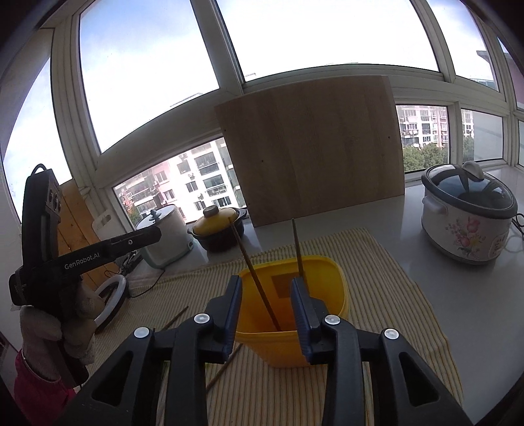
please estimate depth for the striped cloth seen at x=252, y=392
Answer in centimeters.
23.0 cm
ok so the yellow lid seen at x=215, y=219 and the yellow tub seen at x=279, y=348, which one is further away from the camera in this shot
the yellow lid
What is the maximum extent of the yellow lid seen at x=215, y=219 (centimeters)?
14.2 cm
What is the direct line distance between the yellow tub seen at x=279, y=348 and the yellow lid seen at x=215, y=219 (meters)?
0.445 m
